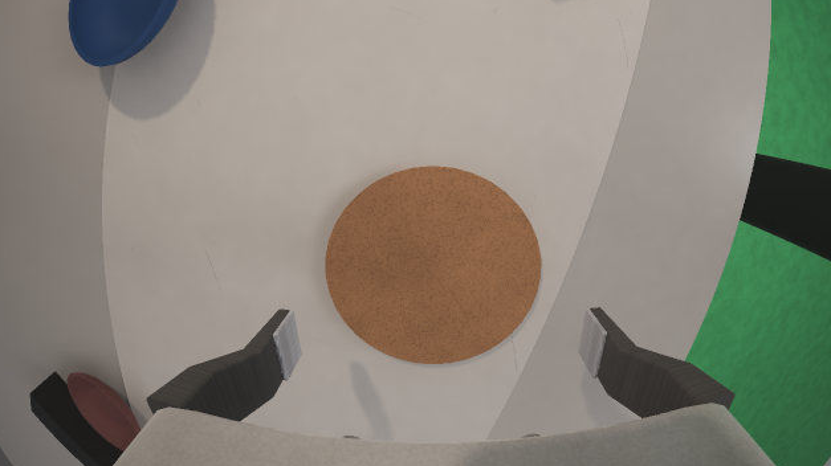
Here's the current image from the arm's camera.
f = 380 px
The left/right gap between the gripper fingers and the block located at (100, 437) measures 29.1 cm to the left.
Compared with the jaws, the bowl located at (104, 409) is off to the left.
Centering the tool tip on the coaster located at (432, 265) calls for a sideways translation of 0.3 cm to the left.
